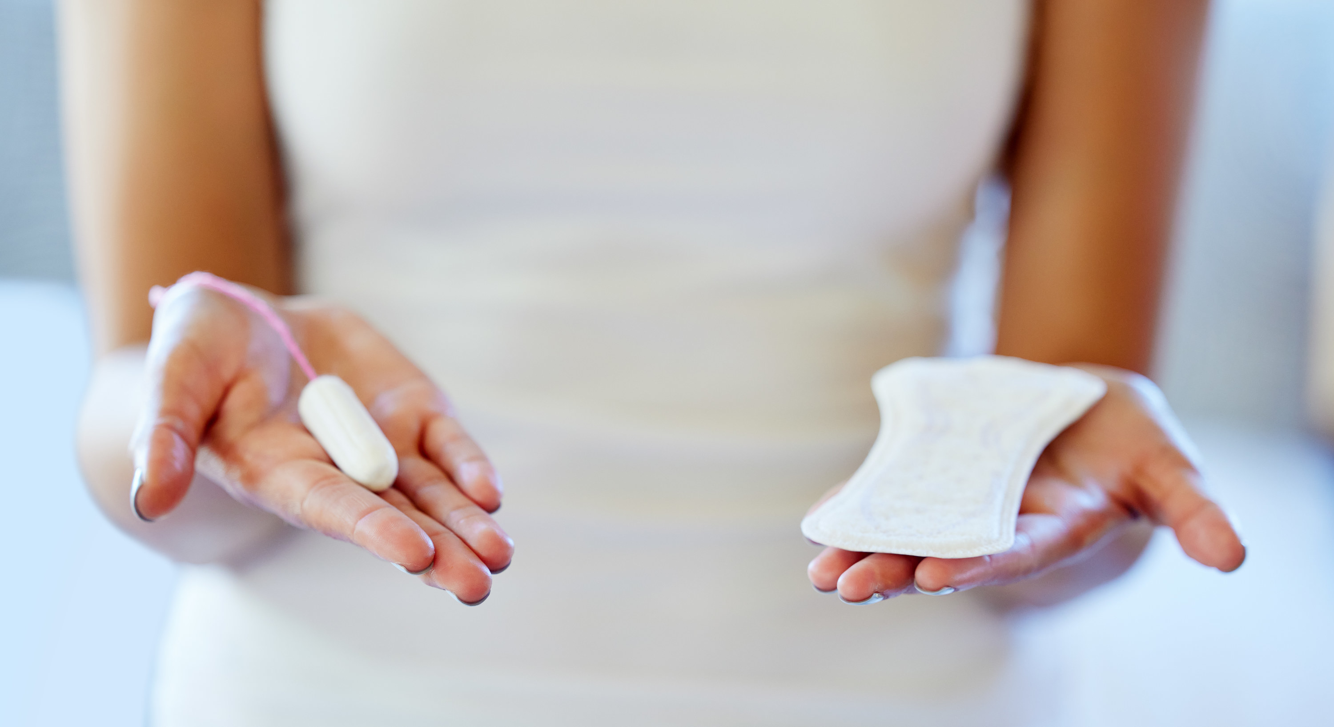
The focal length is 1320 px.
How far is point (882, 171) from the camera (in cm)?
49.3
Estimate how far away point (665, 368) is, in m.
0.502
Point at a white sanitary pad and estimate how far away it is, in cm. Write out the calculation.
Location: (951, 455)
Opposite edges: (834, 546), (1069, 367)
Span in pixels = sqrt((1069 - 834)^2 + (546 - 367)^2) = 295 px
Actual span: about 10.5 cm
Depth = focal length * actual span / span in pixels = 1320 * 10.5 / 295 = 47.0 cm
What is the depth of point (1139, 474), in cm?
42.9
